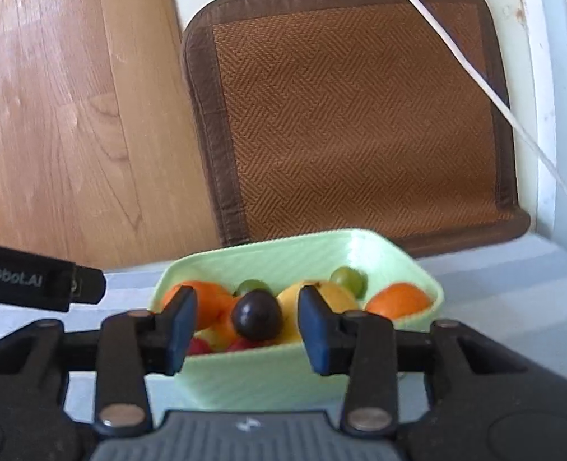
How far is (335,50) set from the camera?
425 millimetres

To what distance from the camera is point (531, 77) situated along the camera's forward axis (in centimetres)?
46.2

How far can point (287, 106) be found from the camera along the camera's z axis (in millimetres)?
449

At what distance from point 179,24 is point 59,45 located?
6.18 inches

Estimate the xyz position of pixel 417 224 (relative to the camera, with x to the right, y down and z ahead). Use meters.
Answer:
(0.162, -0.006, 0.487)

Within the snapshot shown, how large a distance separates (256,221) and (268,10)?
0.787 ft

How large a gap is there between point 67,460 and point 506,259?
1.360 ft

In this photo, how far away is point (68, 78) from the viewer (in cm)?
44.2

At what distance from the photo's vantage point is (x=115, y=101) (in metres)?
0.453

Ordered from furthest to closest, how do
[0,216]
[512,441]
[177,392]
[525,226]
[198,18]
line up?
[0,216]
[525,226]
[198,18]
[177,392]
[512,441]

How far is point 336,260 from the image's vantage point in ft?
1.168

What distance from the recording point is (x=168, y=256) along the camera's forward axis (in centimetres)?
51.6

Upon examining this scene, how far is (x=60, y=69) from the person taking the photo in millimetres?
438

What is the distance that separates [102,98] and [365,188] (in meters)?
0.332

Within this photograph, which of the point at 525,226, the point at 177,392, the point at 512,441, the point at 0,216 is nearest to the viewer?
the point at 512,441

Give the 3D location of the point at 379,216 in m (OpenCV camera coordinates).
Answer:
(0.113, -0.015, 0.489)

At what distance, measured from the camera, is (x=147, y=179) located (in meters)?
0.484

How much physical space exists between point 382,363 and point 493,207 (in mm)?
491

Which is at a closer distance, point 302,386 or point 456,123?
point 302,386

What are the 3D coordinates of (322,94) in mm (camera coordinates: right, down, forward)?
(45, -150, 447)

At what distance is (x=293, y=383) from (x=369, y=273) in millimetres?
142

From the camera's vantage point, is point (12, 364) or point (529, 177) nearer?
point (12, 364)

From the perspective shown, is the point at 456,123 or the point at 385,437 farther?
the point at 456,123
